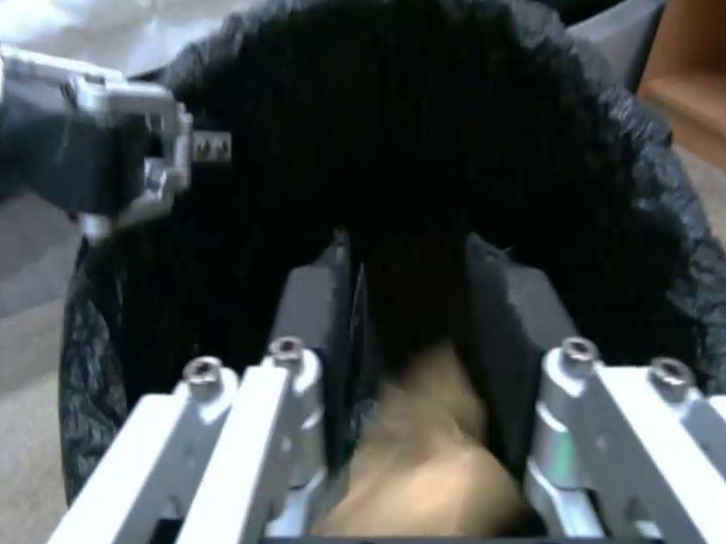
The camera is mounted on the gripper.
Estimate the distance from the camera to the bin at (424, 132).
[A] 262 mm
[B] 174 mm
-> A
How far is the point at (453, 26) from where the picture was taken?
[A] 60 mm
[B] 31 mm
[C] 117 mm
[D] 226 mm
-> D
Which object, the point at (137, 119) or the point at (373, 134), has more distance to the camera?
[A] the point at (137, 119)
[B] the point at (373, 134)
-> B
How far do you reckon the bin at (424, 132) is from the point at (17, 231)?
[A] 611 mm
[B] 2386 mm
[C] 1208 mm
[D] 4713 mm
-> A
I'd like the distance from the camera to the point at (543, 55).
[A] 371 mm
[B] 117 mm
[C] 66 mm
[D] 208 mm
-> D
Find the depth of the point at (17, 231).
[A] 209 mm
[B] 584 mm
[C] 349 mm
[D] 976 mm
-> B
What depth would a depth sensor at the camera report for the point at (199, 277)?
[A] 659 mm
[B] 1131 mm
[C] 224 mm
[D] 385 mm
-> C
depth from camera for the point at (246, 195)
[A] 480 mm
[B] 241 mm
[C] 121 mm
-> B
